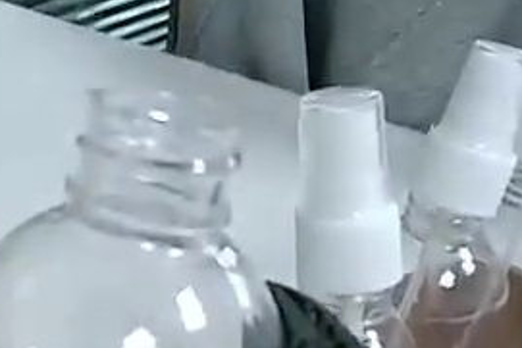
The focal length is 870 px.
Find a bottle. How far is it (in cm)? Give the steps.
Position in the image: (349, 256)
Edges: (296, 254), (399, 240)
Apparent size = sqrt((399 - 296)^2 + (254 - 240)^2) = 104 px
True size ≈ 2.2 cm
Distance = focal length * true size / apparent size = 870 * 2.2 / 104 = 18.4 cm
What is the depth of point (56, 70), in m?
0.554
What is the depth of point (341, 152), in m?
0.172
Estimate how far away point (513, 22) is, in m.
0.425
